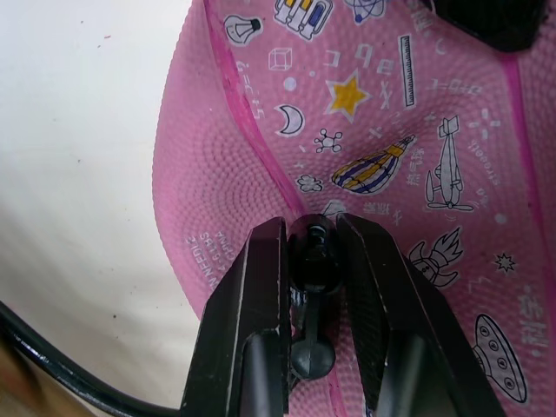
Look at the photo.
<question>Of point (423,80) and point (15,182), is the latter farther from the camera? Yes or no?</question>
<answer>yes</answer>
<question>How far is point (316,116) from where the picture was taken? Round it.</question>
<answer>9 cm</answer>
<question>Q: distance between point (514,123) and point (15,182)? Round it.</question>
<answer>17 cm</answer>
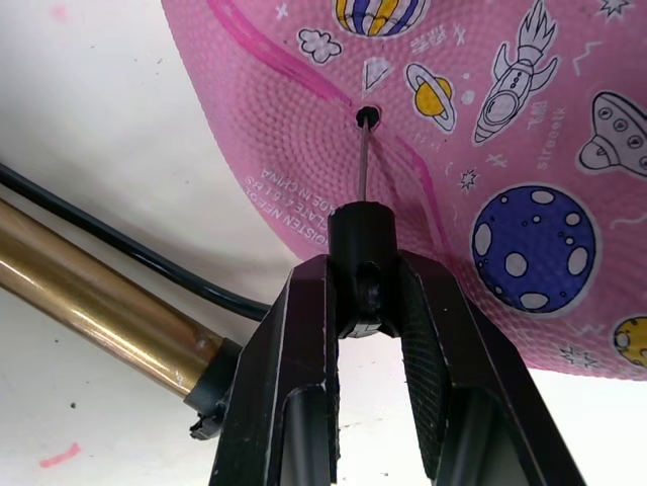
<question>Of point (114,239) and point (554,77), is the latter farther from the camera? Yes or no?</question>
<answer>no</answer>
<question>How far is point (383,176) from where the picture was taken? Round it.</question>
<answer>11 cm</answer>
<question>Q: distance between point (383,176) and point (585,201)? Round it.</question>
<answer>5 cm</answer>
